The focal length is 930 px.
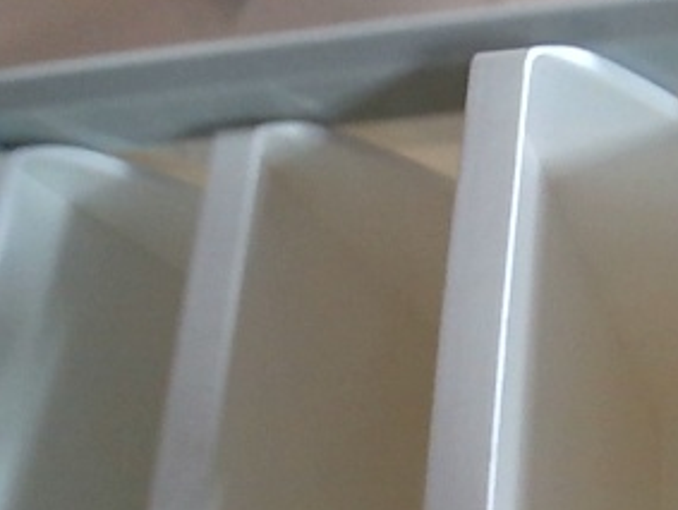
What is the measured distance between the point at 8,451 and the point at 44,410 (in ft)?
0.044

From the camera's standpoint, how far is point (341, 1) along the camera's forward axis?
18.23 inches

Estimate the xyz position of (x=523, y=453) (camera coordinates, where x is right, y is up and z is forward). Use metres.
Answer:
(0.036, -0.039, 0.176)

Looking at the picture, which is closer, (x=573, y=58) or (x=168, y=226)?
(x=573, y=58)

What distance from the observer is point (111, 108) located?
23.8 cm

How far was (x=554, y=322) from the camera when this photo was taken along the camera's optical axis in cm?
20.5

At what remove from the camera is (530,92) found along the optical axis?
0.617 feet

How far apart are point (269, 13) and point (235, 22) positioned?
2.7cm

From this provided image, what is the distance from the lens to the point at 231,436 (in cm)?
19.9

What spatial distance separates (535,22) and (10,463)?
16.1 centimetres

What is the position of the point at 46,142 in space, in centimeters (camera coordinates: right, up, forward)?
(-7.2, 2.8, 25.3)

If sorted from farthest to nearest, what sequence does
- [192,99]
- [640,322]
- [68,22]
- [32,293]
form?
[68,22], [640,322], [32,293], [192,99]

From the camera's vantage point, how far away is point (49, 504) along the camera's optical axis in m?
0.245

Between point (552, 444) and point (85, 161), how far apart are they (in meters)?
0.137

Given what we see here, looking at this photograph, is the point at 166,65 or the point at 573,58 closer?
the point at 573,58

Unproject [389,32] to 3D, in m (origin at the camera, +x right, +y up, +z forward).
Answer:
(0.012, 0.048, 0.206)

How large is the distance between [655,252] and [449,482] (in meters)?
0.110

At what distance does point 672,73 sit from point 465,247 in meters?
0.058

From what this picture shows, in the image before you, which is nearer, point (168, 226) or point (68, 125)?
point (68, 125)

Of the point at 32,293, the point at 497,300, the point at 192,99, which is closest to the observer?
the point at 497,300

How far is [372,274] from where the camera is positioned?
253 mm

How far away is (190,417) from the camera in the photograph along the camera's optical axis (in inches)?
7.81

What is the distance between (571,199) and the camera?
217mm
